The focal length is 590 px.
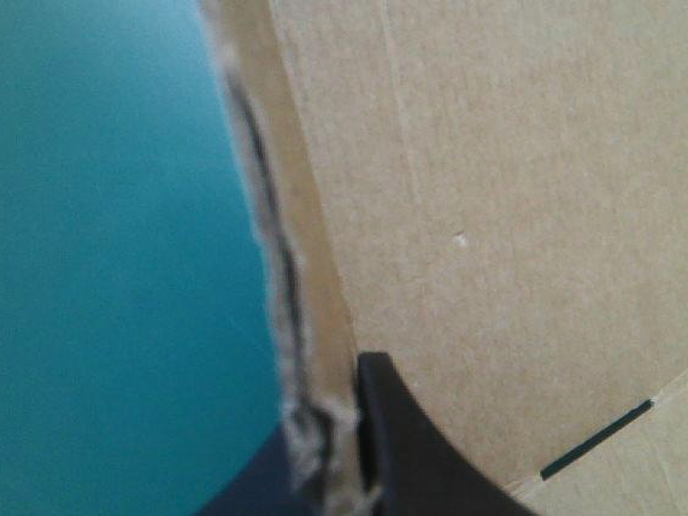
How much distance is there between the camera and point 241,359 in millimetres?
307

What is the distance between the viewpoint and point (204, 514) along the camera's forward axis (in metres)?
0.068

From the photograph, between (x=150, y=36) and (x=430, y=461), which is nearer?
(x=430, y=461)

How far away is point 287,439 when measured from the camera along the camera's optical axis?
0.281 feet

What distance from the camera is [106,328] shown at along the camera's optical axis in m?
0.321

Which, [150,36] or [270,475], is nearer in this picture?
[270,475]

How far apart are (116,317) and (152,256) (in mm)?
39

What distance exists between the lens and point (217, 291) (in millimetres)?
309

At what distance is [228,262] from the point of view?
307 millimetres

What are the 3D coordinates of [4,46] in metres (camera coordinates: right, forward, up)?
(-0.189, 0.333, 0.118)

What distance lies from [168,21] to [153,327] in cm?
16.0

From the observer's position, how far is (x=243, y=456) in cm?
30.9

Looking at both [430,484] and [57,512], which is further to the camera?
[57,512]

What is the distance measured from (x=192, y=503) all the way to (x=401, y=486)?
0.908ft

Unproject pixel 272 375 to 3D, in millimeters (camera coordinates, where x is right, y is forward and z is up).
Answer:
(-36, 303, -59)

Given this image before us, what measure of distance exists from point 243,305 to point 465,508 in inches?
9.72

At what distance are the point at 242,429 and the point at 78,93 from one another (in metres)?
0.200

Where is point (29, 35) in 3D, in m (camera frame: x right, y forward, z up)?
(-0.173, 0.329, 0.123)

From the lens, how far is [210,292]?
0.309 m

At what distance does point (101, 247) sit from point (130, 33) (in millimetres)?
115

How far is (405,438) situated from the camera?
8.5 cm
